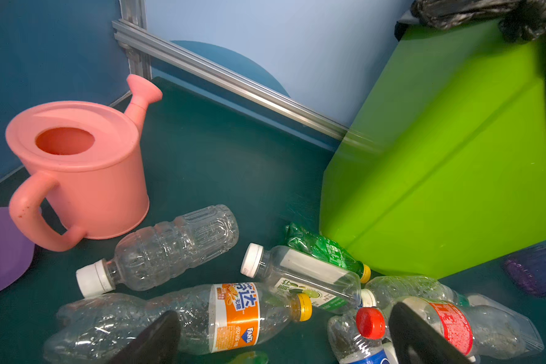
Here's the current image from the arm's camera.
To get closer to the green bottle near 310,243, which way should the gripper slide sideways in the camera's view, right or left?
Right.
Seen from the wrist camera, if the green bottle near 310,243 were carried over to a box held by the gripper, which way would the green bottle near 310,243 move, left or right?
Left.
